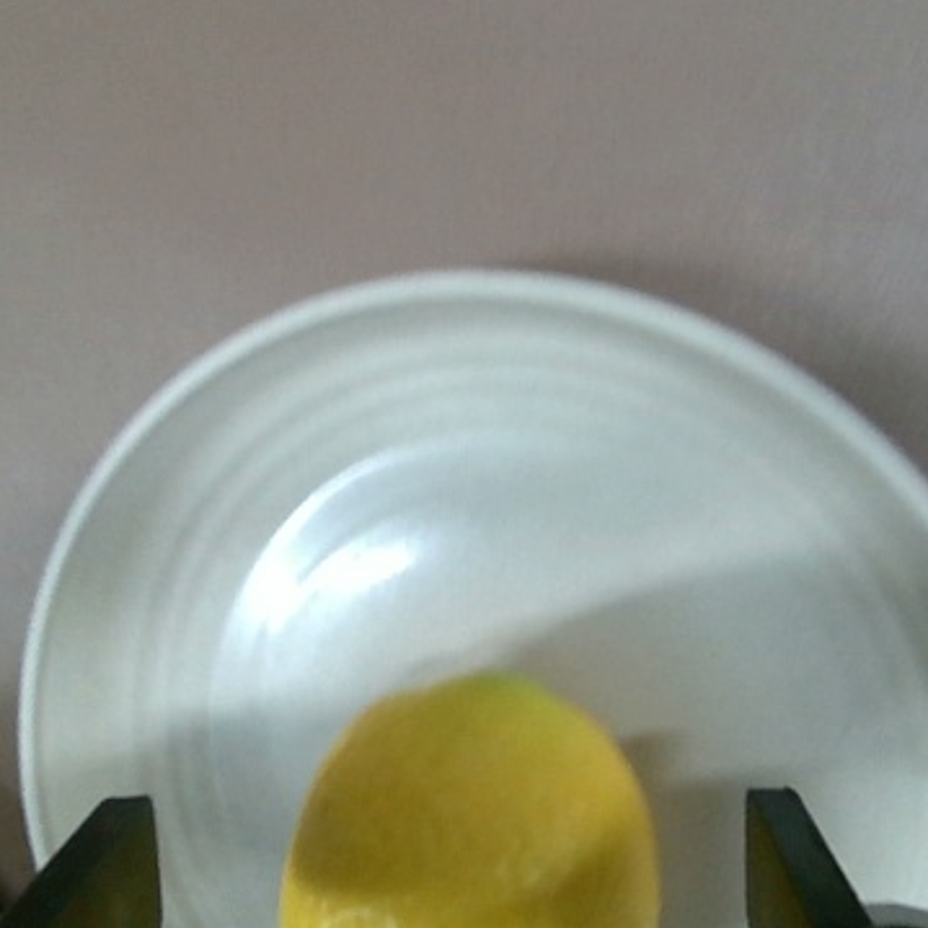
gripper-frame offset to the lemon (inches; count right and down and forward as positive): (+0.1, +0.2, -0.5)
